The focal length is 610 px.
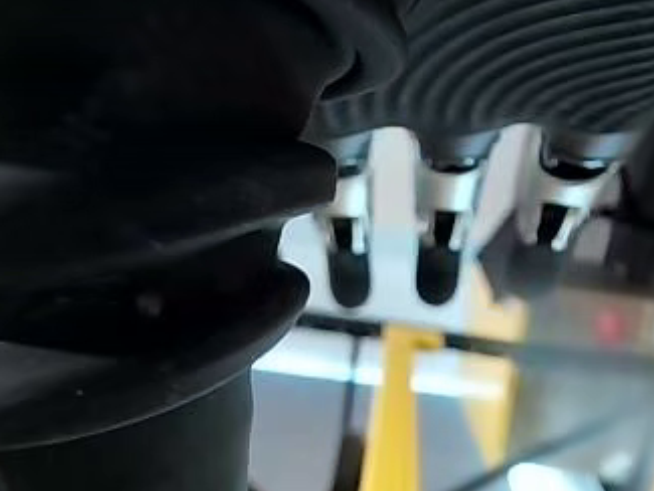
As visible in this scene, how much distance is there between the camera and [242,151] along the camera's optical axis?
2.31 inches

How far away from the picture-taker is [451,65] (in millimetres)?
89

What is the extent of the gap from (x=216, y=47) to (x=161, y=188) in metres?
0.01

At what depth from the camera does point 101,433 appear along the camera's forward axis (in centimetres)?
5.5

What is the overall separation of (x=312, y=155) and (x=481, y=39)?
32 mm

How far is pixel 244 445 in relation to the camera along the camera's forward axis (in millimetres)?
73

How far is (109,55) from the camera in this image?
0.163 feet

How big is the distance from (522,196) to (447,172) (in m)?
0.02

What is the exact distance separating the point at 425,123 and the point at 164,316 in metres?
0.06

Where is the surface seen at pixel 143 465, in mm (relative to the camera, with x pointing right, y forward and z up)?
(-18, 59, -22)

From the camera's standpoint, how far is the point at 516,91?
0.315 ft

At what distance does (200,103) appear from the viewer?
5.5 centimetres

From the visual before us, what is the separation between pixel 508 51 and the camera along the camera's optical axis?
87 millimetres

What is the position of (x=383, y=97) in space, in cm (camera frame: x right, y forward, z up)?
(0.9, 9.5, 2.1)

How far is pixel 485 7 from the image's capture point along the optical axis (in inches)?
3.07

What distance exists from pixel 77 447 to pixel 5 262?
0.02 meters

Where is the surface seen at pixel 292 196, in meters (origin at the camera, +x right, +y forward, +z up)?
(-0.003, 0.064, 0.005)
